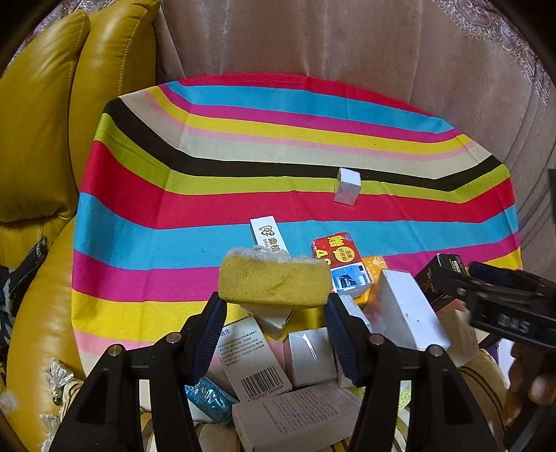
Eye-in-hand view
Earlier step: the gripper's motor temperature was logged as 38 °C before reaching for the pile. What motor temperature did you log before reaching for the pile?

38 °C

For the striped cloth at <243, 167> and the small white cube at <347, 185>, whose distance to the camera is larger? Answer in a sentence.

Between the striped cloth at <243, 167> and the small white cube at <347, 185>, the object deeper in the scene is the striped cloth.

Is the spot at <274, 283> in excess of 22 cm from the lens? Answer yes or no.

no

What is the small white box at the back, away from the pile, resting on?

It is resting on the striped cloth.

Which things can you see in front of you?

I can see a tan object between black gripper fingers, a pile of mostly white boxes, a red and blue box, a shiny blue packet, a striped cloth, yellow upholstery and a grey curtain.

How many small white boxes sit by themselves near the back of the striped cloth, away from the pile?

One

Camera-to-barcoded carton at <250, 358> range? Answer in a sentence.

Relative to the camera, the barcoded carton at <250, 358> sits at a depth of 13.4 cm.

